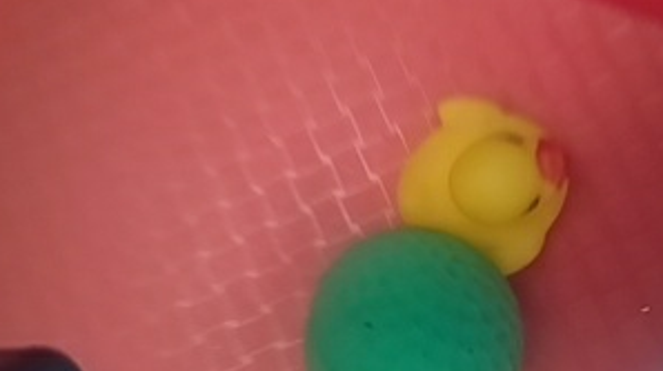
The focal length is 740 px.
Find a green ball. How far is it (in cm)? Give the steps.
Pixel: (414, 325)
Edge pixels: (305, 342), (521, 342)
Size in the image = 521 - 305 = 216 px
Physical size ≈ 3.8 cm
Distance = focal length * physical size / size in the image = 740 * 3.8 / 216 = 13.0 cm
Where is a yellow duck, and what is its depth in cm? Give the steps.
Pixel: (483, 183)
Edge pixels: (422, 148), (556, 217)
Size in the image = sqrt((556 - 422)^2 + (217 - 148)^2) = 151 px
Physical size ≈ 2.9 cm
Distance = focal length * physical size / size in the image = 740 * 2.9 / 151 = 14.2 cm
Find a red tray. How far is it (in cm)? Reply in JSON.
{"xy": [143, 16], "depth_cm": 17.3}
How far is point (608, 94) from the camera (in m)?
0.159
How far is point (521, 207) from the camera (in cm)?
13.3
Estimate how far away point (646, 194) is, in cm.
15.6
